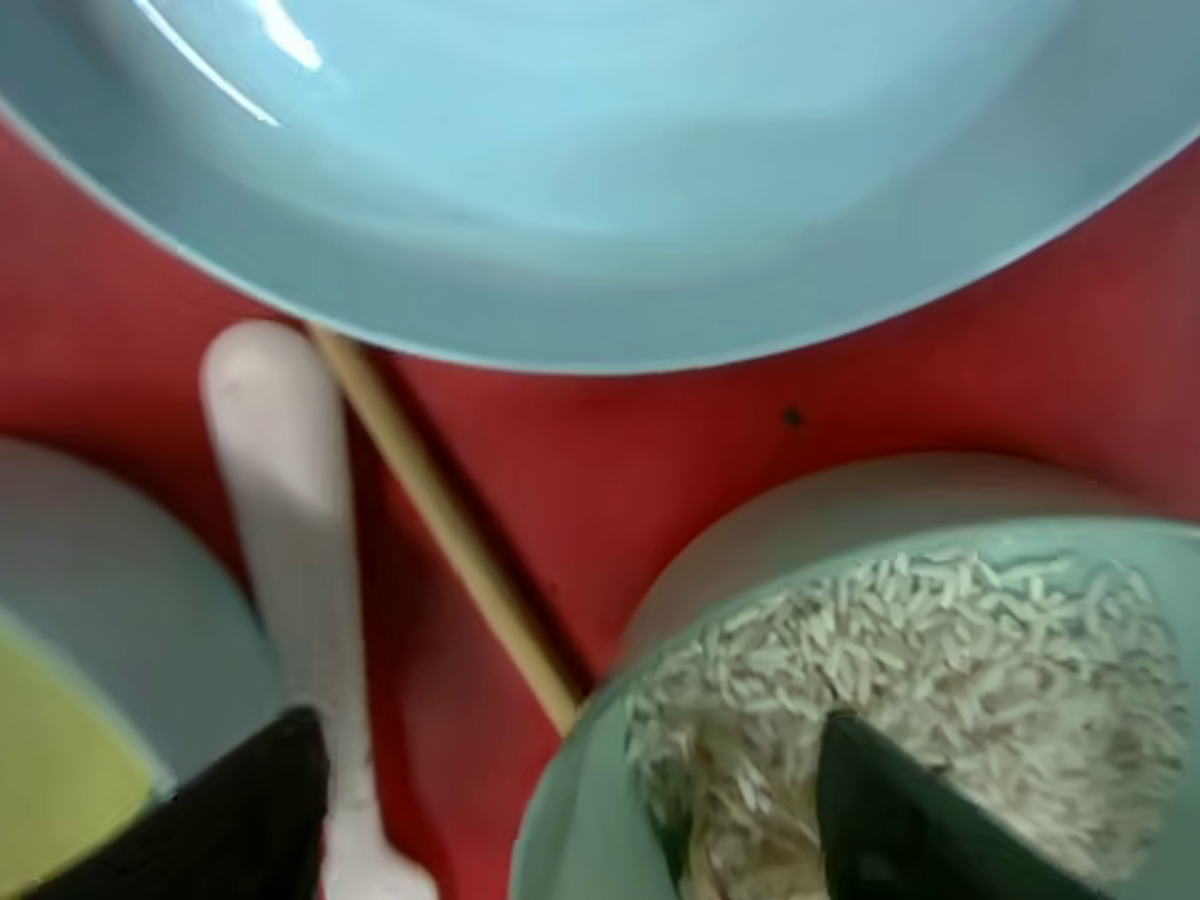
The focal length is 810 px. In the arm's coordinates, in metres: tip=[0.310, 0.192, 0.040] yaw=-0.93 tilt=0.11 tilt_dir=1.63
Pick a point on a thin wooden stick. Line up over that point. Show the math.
Thin wooden stick: at (446, 521)
Where the gripper would land: (597, 551)
Gap right in the image ~ -0.025 m
Gap up in the image ~ 0.007 m
Image right, in the arm's axes = (cos(yaw), sin(yaw)) = (cos(-0.93), sin(-0.93)) = (0.598, -0.802)
Image up, in the arm's axes = (-sin(yaw), cos(yaw)) = (0.802, 0.598)
Move = gap right * image right + gap up * image up = -0.025 * (0.598, -0.802) + 0.007 * (0.802, 0.598) = (-0.009, 0.024) m
Target = tip + move = (0.310, 0.192) + (-0.009, 0.024) = (0.301, 0.216) m
Length of the move = sqrt((-0.009)**2 + 0.024**2) = 0.026 m
Lined up to begin with (within 0.02 m)? 0.026 >= 0.02, so no
